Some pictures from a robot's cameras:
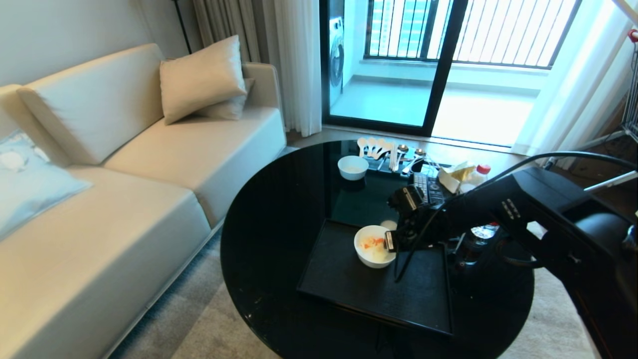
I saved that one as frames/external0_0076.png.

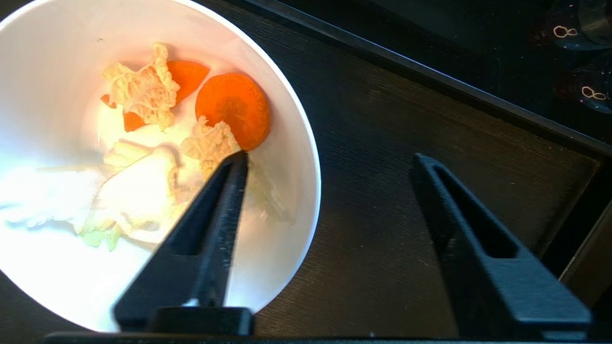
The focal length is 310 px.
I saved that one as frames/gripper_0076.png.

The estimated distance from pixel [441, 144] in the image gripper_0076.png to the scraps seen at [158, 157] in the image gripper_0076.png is 13.0 centimeters.
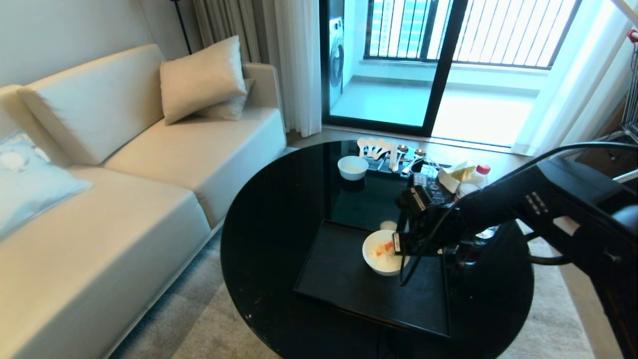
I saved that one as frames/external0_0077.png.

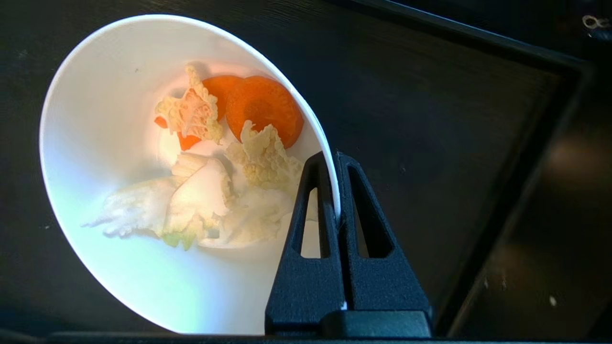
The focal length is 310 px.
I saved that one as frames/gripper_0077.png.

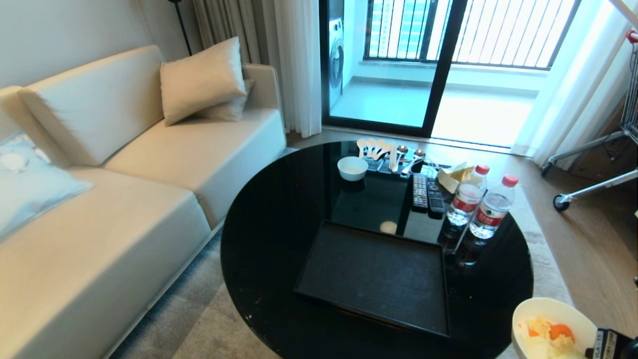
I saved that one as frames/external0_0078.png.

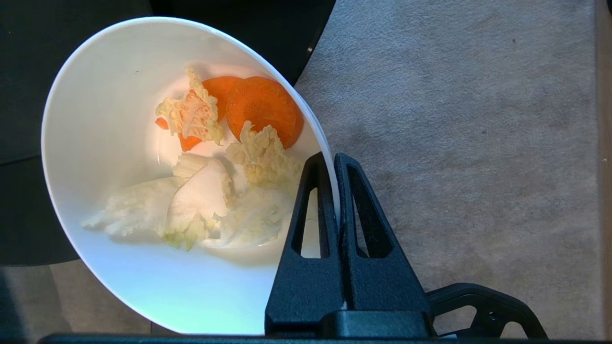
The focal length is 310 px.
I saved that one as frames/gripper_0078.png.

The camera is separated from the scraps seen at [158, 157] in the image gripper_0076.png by 13.3 centimeters.
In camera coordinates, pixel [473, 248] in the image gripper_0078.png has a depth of 73.6 centimeters.
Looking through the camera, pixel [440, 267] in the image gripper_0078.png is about 75.8 centimeters away.
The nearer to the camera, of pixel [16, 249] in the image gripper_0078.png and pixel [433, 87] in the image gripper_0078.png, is pixel [16, 249] in the image gripper_0078.png.
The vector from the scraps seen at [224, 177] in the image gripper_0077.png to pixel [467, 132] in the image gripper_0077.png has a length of 12.8 centimeters.
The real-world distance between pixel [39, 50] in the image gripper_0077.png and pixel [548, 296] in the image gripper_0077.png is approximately 32.7 centimeters.
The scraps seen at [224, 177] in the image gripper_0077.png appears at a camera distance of 14.7 centimeters.
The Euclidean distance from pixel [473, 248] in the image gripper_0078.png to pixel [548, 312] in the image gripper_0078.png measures 24.8 centimeters.
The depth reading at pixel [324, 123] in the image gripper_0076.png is 14.7 centimeters.
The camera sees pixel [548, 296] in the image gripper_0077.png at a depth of 18.8 centimeters.
